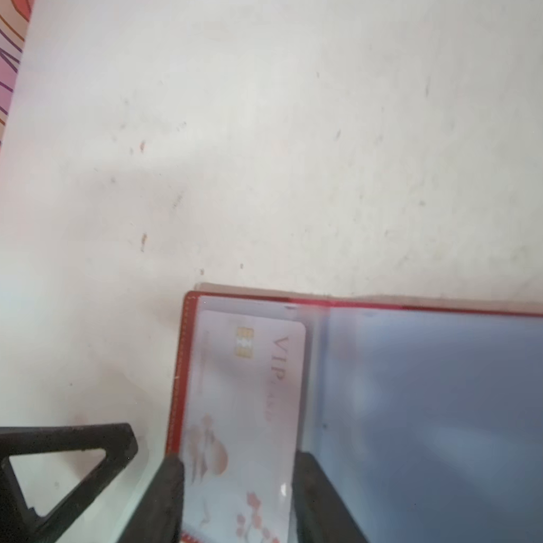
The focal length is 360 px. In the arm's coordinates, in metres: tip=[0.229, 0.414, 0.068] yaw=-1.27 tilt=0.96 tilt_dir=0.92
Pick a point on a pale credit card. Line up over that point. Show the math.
Pale credit card: pixel (241, 408)
Going straight down, the gripper lands at: (309, 445)
Gap right in the picture ≈ -0.029 m
Gap up in the picture ≈ 0.010 m
Picture right, in the arm's axes = (cos(yaw), sin(yaw)) = (cos(-1.27), sin(-1.27)) = (0.296, -0.955)
Picture up, in the arm's axes = (-sin(yaw), cos(yaw)) = (0.955, 0.296)
Move = gap right · picture right + gap up · picture up = -0.029 · (0.296, -0.955) + 0.010 · (0.955, 0.296) = (0.001, 0.031) m
Goal = tip + move = (0.229, 0.414) + (0.001, 0.031) = (0.230, 0.445) m
Length of the move = √(0.001² + 0.031²) = 0.031 m
Lined up already (within 0.02 m)? 0.031 ≥ 0.02, so no
